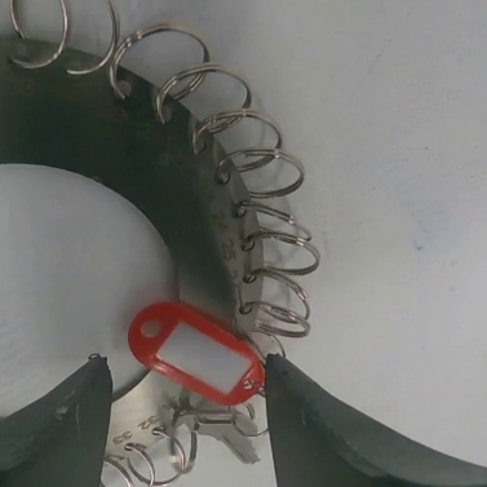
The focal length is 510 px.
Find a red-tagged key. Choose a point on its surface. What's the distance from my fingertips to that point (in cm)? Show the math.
Where the fingertips would meet: at (186, 368), depth ≈ 14.9 cm
Red-tagged key: at (177, 341), depth ≈ 14.8 cm
Ahead = object depth − fingertip depth = 14.8 − 14.9 = -0.1 cm
Right of the fingertips ≈ -0.3 cm
Down from the fingertips ≈ -0.8 cm
Distance = √(ahead² + right² + down²) = √((-0.1)² + (-0.3)² + (-0.8)²) = 0.9 cm
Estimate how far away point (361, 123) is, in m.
0.140
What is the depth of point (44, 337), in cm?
14.8
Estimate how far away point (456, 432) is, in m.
0.242
